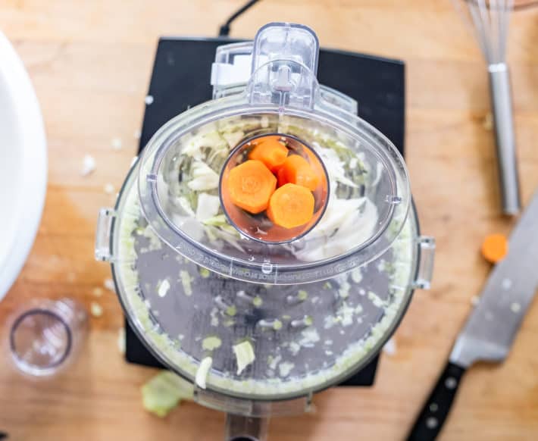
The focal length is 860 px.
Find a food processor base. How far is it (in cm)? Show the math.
Location: (331, 73)
Opposite edges: (140, 146), (404, 73)
Apparent span = √((404 − 140)² + (146 − 73)²) = 274 px
Real span ≈ 18.8 cm
Depth = focal length × real span / apparent span = 860 × 18.8 / 274 = 59.0 cm
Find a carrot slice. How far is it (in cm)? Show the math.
Location: (251, 186)
Opposite edges: (248, 161), (254, 214)
Apparent span = √((254 − 248)² + (214 − 161)²) = 53 px
Real span ≈ 3.3 cm
Depth = focal length × real span / apparent span = 860 × 3.3 / 53 = 53.5 cm
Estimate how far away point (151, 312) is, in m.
0.553
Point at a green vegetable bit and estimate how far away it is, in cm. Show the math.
Location: (165, 392)
Opposite edges: (142, 402), (189, 383)
Apparent span = √((189 − 142)² + (402 − 383)²) = 51 px
Real span ≈ 3.8 cm
Depth = focal length × real span / apparent span = 860 × 3.8 / 51 = 64.1 cm
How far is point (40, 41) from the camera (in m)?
0.652
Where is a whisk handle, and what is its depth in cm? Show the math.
Location: (505, 137)
Opposite edges: (498, 63), (512, 213)
Apparent span = √((512 − 498)² + (213 − 63)²) = 151 px
Real span ≈ 11.3 cm
Depth = focal length × real span / apparent span = 860 × 11.3 / 151 = 64.4 cm
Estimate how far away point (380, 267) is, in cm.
55.6
